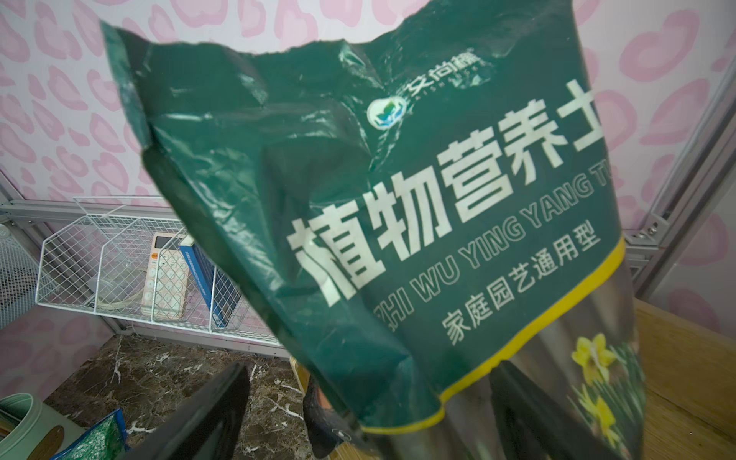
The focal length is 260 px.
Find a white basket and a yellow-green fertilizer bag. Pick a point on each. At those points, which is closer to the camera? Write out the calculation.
White basket: at (75, 253), depth ~ 65.9 cm
Yellow-green fertilizer bag: at (386, 178), depth ~ 10.6 cm
Depths: 10.6 < 65.9
Answer: yellow-green fertilizer bag
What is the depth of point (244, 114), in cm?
9.0
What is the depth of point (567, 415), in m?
0.067
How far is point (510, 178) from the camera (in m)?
0.119
